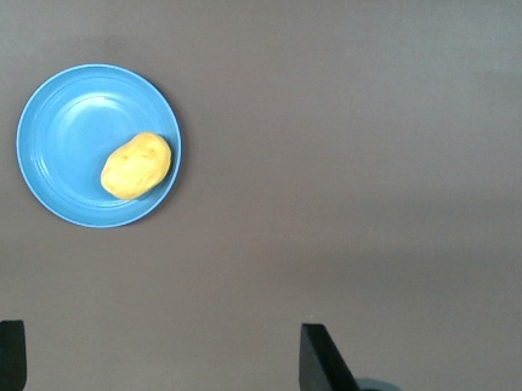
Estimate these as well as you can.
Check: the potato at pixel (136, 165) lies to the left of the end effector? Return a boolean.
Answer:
true
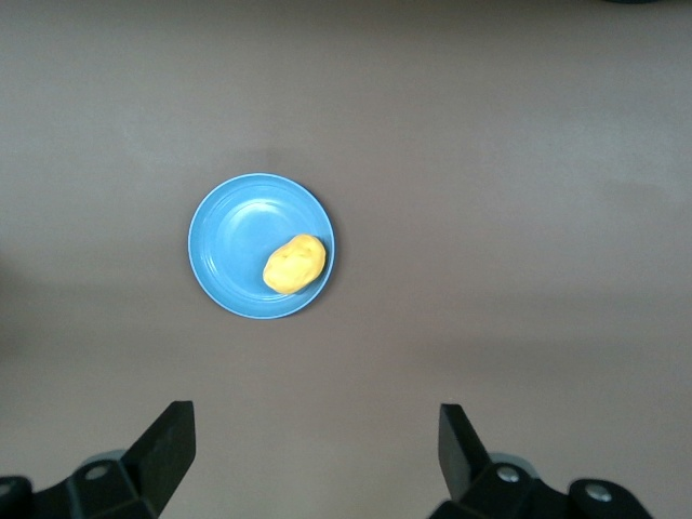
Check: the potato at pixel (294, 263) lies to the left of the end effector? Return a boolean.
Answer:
true
